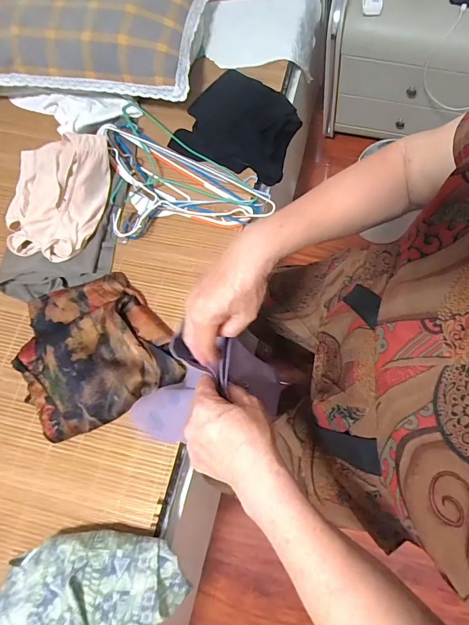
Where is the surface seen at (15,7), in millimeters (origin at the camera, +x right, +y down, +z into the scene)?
(-457, -666, 806)

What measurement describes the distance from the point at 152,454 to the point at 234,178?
0.54 m

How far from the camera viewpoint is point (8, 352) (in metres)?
0.79

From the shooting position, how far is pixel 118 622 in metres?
0.62

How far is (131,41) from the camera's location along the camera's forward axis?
74.6 centimetres

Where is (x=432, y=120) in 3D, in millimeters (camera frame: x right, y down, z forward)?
(594, -579, 919)

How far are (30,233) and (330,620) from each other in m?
0.76

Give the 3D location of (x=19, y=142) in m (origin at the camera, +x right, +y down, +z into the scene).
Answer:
(-0.480, -0.407, 0.907)

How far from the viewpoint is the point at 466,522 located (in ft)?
0.70

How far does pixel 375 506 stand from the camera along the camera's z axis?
437 millimetres

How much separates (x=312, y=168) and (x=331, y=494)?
107.2cm

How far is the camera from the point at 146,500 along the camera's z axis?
68.3cm

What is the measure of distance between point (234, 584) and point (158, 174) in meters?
1.01

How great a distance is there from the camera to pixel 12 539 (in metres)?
0.71

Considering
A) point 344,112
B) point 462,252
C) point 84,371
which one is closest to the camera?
point 462,252

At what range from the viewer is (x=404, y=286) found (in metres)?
0.28

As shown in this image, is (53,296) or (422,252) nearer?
(422,252)

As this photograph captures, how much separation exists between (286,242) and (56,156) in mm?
610

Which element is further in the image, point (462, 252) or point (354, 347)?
point (354, 347)

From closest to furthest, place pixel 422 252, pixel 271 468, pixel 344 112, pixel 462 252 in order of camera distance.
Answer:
pixel 462 252, pixel 422 252, pixel 271 468, pixel 344 112

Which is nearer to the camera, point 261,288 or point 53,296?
point 261,288

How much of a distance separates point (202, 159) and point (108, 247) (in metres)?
0.27

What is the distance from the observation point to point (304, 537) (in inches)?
12.38
